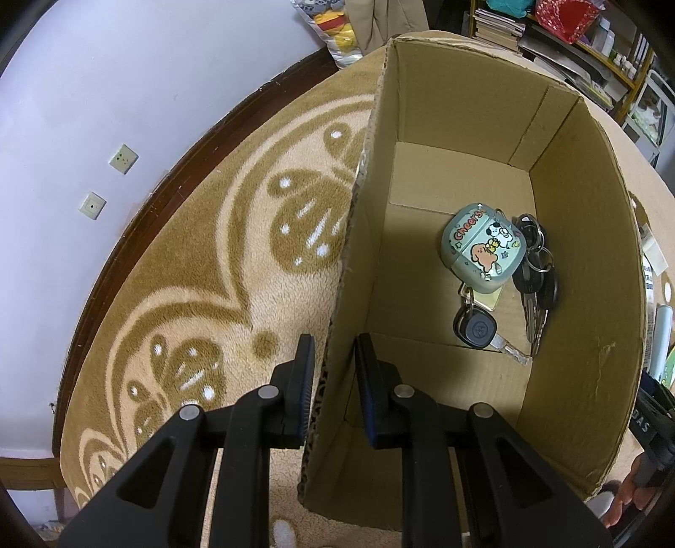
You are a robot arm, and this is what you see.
**Question:** depth from camera for the spot at (144, 161)
**Answer:** 69.3 centimetres

**Question:** depth from camera for the spot at (352, 406)
**Answer:** 16.4 centimetres

**Question:** Work out how far the spot at (371, 174) is from the camera's viewpoint.
**Answer:** 9.5 centimetres

**Question:** Depth reading at the spot at (271, 416)?
**Answer:** 6.9 centimetres

**Question:** Let me know the depth of the spot at (509, 167).
**Answer:** 18.4 centimetres

**Question:** i need the depth for the spot at (271, 225)
**Answer:** 22.7 centimetres

